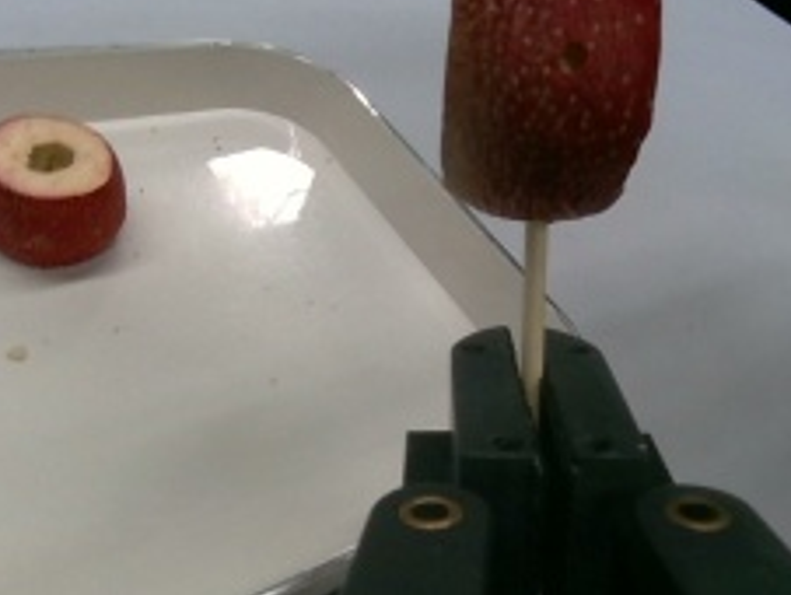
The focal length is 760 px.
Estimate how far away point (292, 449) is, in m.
0.148
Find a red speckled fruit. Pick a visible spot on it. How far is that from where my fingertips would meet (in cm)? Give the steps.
Where the fingertips would meet: at (506, 400), depth ≈ 11.4 cm
Red speckled fruit: at (40, 183), depth ≈ 14.9 cm
Forward = object depth - fingertip depth = 14.9 - 11.4 = 3.5 cm
Right of the fingertips ≈ -8.9 cm
Down from the fingertips ≈ -4.0 cm
Straight-line distance = sqrt(forward^2 + right^2 + down^2) = sqrt(3.5^2 + (-8.9)^2 + (-4.0)^2) = 10.4 cm
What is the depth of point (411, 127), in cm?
24.4
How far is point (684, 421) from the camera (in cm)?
18.7
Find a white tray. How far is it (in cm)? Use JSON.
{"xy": [29, 456], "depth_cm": 13.2}
